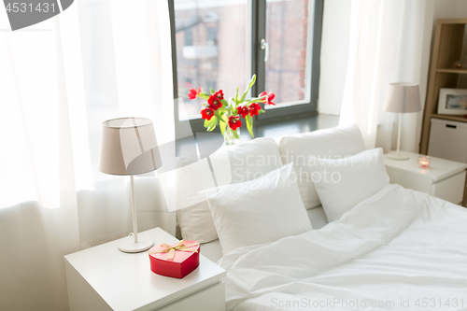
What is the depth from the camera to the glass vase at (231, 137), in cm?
218.4
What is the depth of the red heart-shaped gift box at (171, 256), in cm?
148.8
